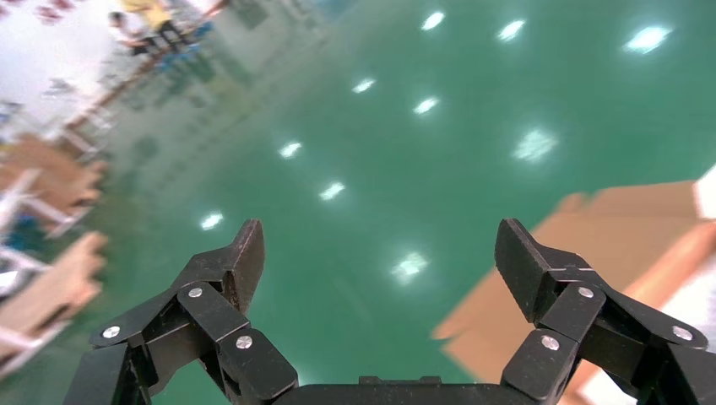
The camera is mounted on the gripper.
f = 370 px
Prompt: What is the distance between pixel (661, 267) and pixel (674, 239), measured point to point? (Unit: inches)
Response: Somewhere around 1.4 inches.

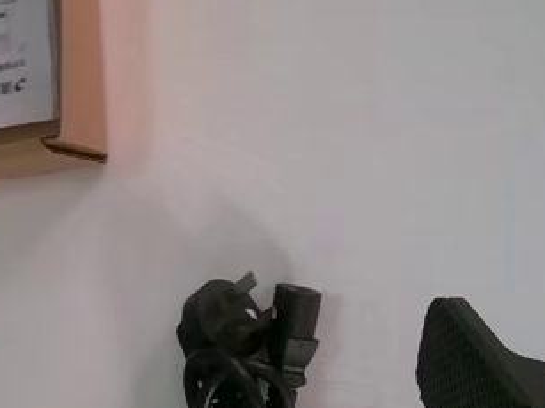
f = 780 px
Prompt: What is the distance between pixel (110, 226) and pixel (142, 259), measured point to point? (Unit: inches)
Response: Somewhere around 1.0 inches.

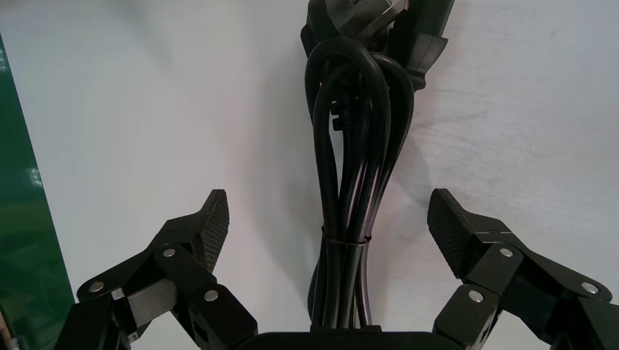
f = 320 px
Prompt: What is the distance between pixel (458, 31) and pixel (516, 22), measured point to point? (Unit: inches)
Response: Somewhere around 1.0 inches.

